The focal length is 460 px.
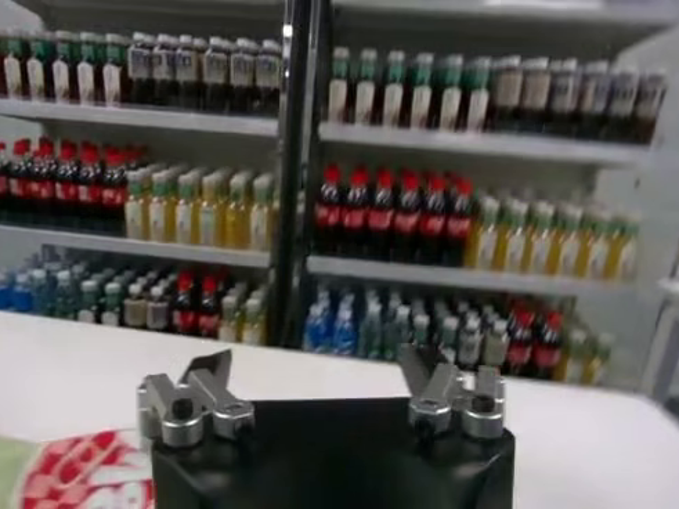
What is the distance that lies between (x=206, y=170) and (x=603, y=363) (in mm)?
1259

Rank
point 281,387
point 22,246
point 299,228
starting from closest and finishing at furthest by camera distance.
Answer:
point 281,387 < point 299,228 < point 22,246

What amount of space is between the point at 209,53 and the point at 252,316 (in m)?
0.726

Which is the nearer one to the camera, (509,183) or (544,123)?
(544,123)

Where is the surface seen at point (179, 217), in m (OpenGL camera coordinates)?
(-0.453, 0.103, -1.263)

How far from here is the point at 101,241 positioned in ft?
4.086

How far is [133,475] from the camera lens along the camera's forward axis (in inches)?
13.05

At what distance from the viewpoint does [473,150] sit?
1.216 metres

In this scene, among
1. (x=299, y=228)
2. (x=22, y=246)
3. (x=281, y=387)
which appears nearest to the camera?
(x=281, y=387)

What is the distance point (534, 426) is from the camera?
1.529 ft

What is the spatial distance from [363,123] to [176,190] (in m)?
0.563

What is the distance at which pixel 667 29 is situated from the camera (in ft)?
3.954

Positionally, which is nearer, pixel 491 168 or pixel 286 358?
pixel 286 358

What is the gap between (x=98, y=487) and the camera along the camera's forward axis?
318 millimetres

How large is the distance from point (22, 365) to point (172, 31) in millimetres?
1340

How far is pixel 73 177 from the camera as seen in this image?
125.3cm

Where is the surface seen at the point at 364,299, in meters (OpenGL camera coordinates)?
(0.073, -0.139, -1.424)

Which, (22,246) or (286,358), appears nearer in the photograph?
(286,358)

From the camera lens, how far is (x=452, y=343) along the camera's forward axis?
1312 millimetres

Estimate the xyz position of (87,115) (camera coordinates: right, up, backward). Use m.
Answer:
(-0.688, 0.380, -1.204)

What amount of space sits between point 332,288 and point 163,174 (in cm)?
62.3

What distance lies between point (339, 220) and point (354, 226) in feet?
0.145

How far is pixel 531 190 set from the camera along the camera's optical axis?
153.8cm
